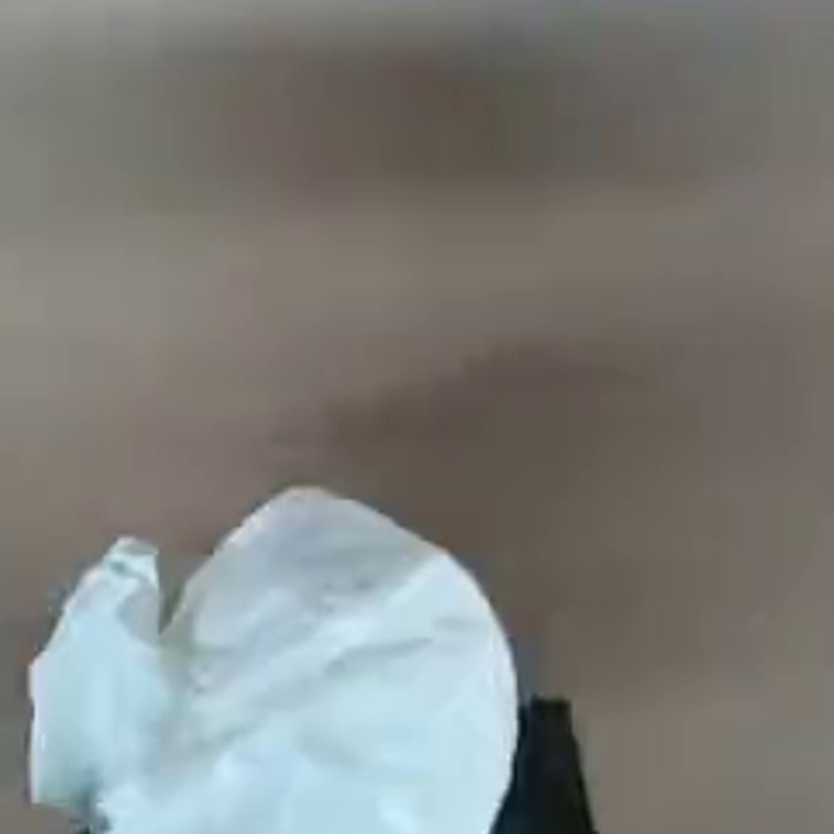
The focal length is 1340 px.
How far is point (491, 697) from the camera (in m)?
0.122
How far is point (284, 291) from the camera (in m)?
0.212
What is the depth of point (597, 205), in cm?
21.1
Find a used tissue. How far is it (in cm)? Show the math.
Location: (284, 749)
Edge pixels: (91, 825), (491, 825)
Size in the image = 491 - 91 = 400 px
True size ≈ 3.5 cm
Distance = focal length × true size / size in the image = 1340 × 3.5 / 400 = 11.7 cm
